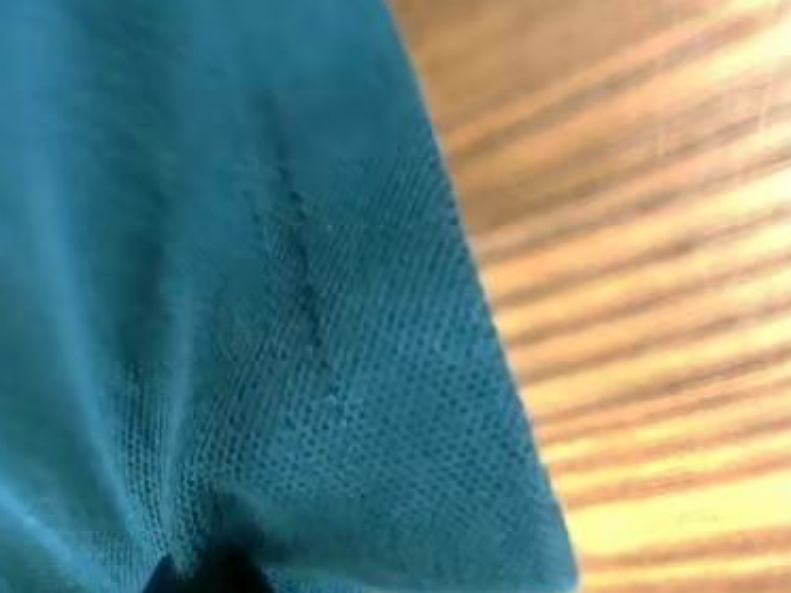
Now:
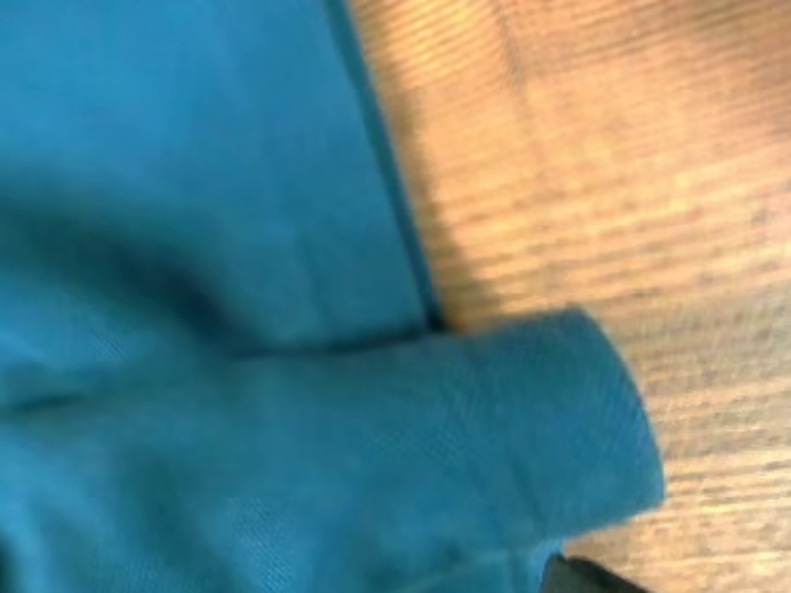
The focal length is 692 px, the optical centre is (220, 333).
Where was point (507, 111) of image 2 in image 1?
out of view
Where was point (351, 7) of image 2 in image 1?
out of view
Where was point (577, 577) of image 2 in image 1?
on the gripper
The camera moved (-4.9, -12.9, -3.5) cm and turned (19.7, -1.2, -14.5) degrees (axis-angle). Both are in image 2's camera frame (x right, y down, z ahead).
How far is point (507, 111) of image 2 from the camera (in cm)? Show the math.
In image 1: out of view, so can't triangulate
Estimated depth ≈ 12.6 cm
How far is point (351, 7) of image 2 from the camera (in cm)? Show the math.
In image 1: out of view, so can't triangulate
Estimated depth ≈ 13.3 cm
